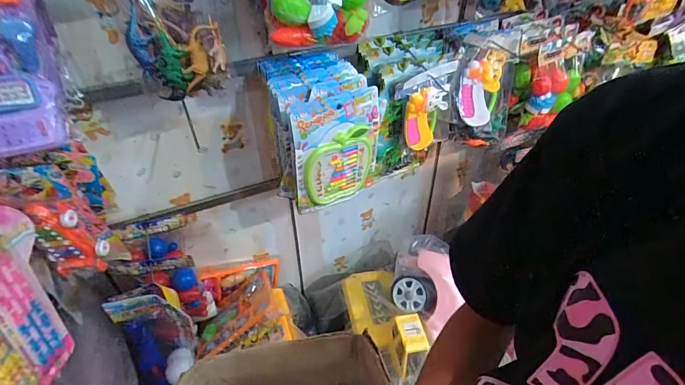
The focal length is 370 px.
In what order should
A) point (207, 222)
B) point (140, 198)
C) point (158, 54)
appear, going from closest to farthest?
point (158, 54), point (140, 198), point (207, 222)

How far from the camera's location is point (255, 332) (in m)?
1.023

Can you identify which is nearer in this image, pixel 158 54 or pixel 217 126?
pixel 158 54

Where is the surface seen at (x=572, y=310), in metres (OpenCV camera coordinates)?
(0.150, 0.077, 0.241)

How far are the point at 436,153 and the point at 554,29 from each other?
564mm

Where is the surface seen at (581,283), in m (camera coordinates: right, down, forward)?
(0.155, 0.059, 0.240)

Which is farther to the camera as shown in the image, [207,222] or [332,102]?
[207,222]

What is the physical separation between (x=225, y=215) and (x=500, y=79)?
920 mm

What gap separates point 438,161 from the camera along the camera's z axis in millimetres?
1505

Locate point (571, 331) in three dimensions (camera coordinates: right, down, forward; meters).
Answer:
(0.151, 0.092, 0.245)

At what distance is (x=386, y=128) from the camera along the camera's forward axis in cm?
101.7

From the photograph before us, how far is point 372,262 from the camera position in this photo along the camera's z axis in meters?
1.697

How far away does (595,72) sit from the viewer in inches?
43.13

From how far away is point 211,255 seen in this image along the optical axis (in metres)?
1.294

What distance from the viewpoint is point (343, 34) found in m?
0.636

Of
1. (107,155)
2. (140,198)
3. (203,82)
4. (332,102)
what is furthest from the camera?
(140,198)

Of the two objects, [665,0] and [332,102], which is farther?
[665,0]

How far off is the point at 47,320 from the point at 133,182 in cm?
44.1

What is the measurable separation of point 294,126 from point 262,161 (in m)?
0.417

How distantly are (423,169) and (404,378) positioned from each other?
76.4cm

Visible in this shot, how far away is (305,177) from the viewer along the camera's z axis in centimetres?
83.1

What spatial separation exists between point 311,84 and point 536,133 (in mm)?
966

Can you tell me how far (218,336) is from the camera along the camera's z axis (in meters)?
1.070
